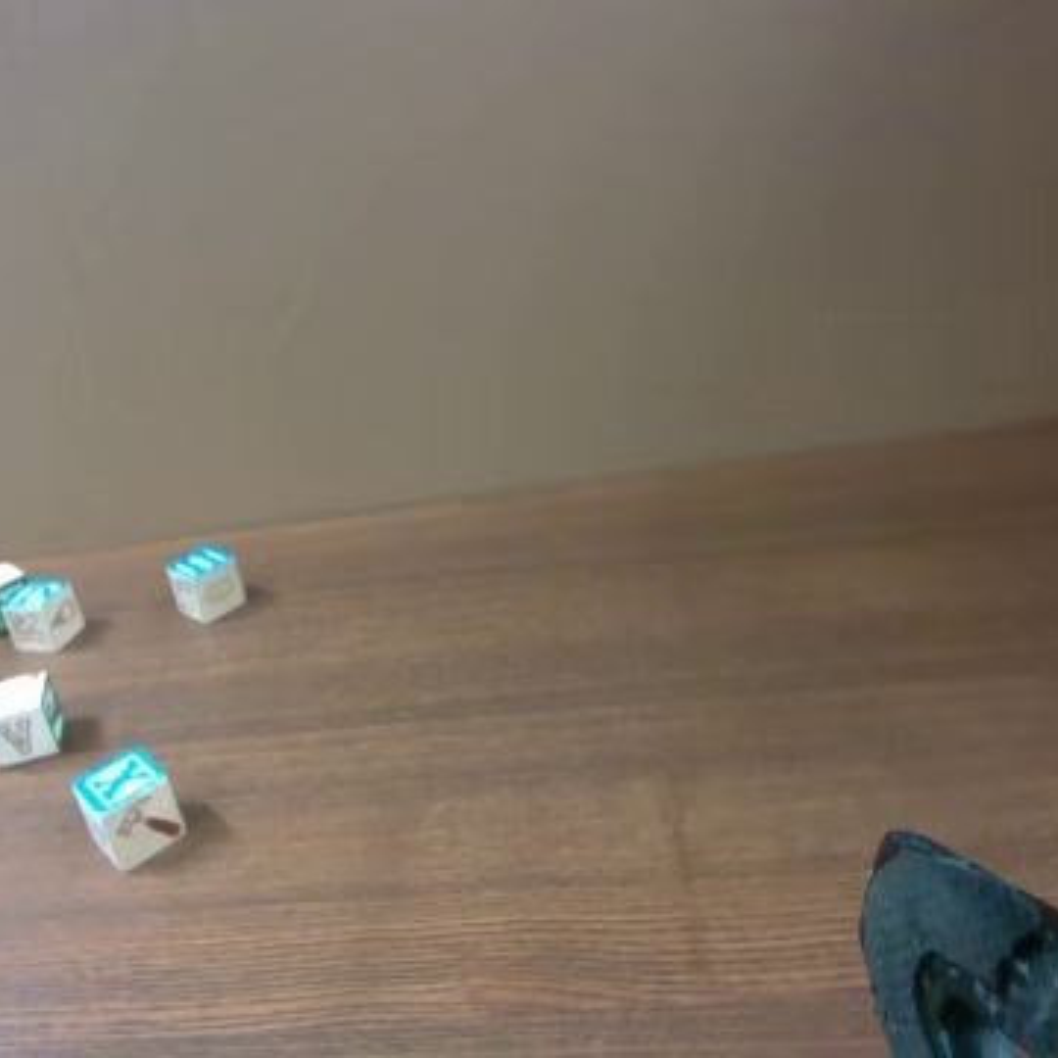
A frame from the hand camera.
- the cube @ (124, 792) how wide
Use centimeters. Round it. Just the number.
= 3
